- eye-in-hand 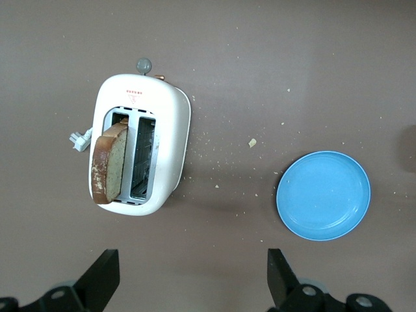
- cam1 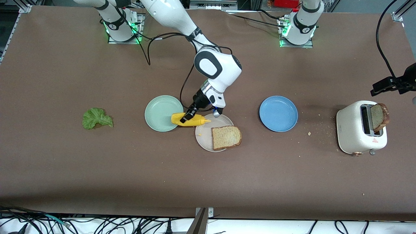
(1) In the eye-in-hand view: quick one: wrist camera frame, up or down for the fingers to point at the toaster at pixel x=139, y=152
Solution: up
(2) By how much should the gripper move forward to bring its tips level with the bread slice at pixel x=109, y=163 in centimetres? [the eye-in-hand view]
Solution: 16.5
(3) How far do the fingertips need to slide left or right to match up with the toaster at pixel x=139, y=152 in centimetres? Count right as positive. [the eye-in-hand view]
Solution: -10.6
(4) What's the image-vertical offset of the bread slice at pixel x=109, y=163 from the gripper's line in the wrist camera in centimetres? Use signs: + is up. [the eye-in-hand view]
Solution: +4.2
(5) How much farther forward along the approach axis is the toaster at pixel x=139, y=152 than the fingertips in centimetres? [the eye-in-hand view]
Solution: 25.8
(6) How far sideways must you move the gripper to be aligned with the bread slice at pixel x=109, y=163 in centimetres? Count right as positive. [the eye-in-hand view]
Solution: -12.0
